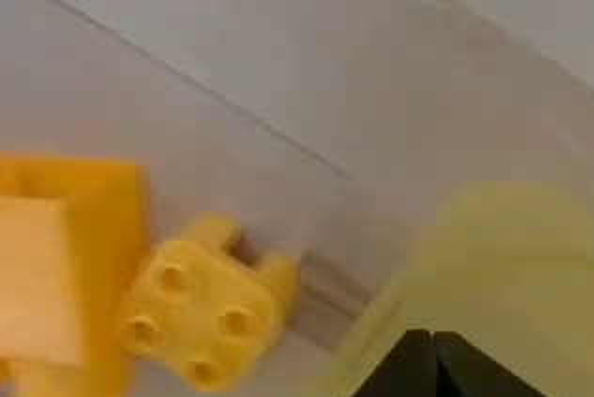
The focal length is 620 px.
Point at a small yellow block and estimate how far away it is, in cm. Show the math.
Position in the image: (207, 307)
Edge pixels: (147, 263), (270, 343)
Apparent size = sqrt((270 - 147)^2 + (343 - 263)^2) = 147 px
Real size ≈ 3.1 cm
Distance = focal length * real size / apparent size = 620 * 3.1 / 147 = 13.1 cm
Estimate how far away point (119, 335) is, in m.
0.138
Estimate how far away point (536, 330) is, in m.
0.148
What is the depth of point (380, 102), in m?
0.133
